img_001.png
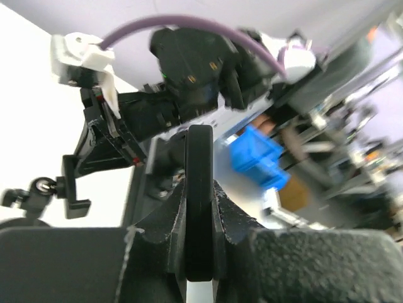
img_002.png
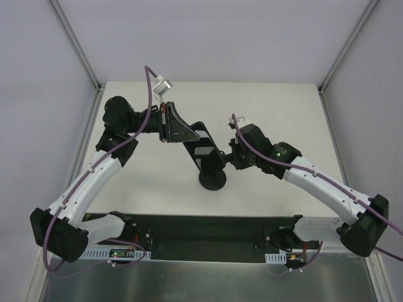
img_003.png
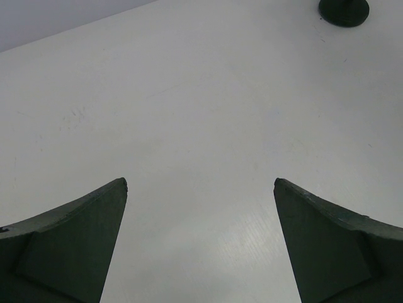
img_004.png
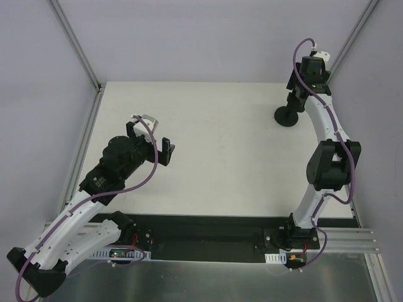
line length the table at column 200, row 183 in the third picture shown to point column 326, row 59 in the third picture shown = 37.8 centimetres
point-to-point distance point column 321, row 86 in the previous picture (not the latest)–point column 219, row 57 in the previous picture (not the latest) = 21.4 centimetres
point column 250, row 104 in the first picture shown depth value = 30.2 centimetres
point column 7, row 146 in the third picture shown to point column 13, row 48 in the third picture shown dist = 23.7 centimetres
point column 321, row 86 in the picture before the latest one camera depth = 48.9 centimetres
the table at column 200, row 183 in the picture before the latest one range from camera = 41.1 centimetres
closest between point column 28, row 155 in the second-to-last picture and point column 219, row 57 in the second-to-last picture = point column 28, row 155 in the second-to-last picture
